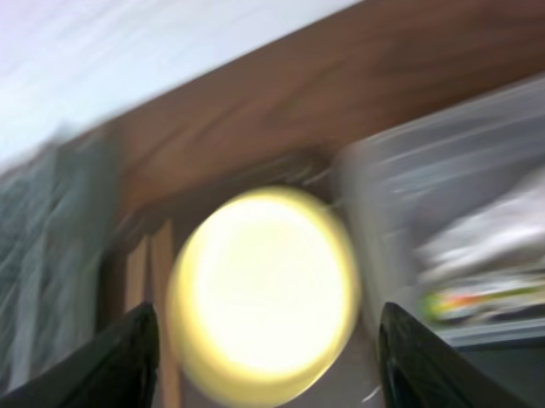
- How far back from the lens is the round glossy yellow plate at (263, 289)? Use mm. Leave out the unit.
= 367
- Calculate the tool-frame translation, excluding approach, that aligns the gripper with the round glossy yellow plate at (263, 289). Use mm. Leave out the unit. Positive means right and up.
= (-2, -163)
